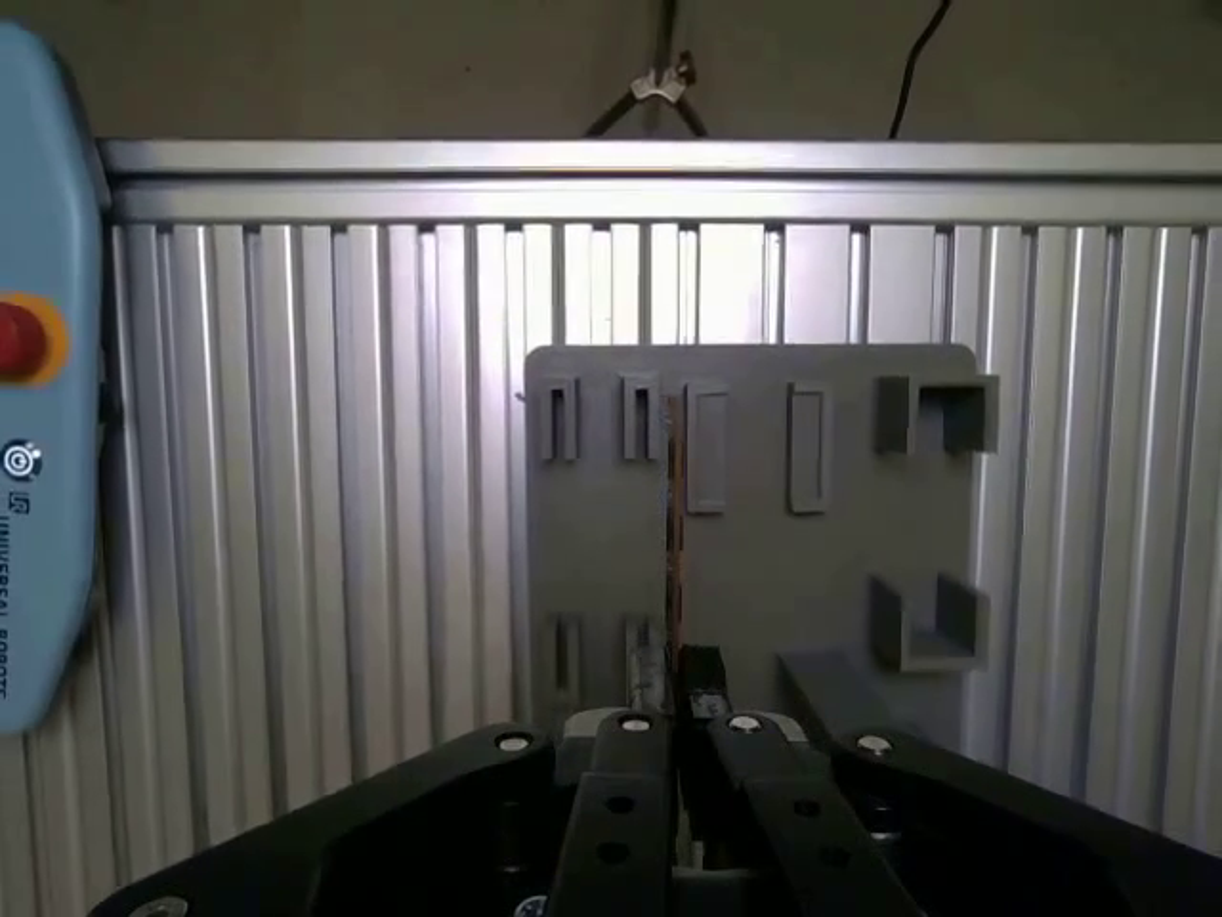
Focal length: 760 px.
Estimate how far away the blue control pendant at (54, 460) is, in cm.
31.4
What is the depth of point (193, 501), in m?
0.35
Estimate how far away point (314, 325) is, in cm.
34.2
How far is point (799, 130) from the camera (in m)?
1.05
